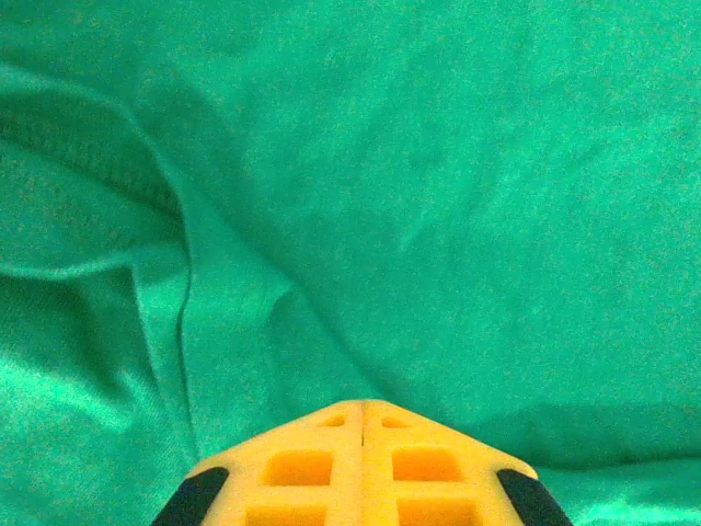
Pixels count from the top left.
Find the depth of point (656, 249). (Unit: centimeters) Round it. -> 15 centimeters
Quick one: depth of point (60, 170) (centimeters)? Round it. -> 10 centimeters
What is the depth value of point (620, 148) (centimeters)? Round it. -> 14 centimeters
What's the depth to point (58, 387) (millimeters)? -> 103 millimeters
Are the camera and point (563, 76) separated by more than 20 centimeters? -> No
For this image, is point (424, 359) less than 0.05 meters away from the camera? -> No
